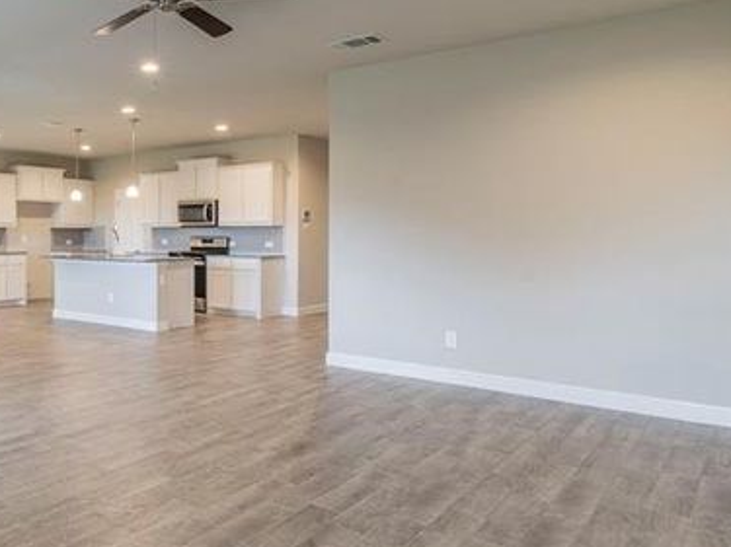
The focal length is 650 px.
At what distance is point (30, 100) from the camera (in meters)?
6.35

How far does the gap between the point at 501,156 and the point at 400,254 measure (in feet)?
3.58

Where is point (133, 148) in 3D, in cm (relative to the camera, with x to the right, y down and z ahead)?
(-388, -209, 1017)

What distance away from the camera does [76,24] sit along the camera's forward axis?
13.7ft

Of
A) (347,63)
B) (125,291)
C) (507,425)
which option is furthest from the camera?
(125,291)

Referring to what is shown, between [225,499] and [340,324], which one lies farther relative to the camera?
[340,324]

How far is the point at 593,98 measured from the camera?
5.30 metres

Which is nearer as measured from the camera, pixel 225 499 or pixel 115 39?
pixel 225 499

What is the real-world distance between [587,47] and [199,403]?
147 inches

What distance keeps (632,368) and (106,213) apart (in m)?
8.89

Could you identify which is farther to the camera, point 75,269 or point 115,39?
point 75,269

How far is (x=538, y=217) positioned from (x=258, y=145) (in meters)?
5.36

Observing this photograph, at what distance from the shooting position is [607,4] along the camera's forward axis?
16.0 feet

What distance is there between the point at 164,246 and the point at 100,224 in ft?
5.35

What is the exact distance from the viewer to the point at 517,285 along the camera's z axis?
18.2ft

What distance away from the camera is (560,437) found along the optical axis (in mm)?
4439

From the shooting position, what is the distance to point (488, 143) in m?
5.63

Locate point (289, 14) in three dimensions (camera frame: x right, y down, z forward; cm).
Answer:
(-56, -174, 444)

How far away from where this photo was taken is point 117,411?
414 centimetres

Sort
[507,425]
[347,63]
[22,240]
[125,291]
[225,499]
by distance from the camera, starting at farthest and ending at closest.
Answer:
[22,240] > [125,291] > [347,63] > [507,425] > [225,499]

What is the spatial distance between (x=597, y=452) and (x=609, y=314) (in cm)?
137

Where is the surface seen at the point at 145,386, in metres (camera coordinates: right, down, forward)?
(-1.78, 0.92, 4.91)

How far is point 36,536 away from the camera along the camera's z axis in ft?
7.54
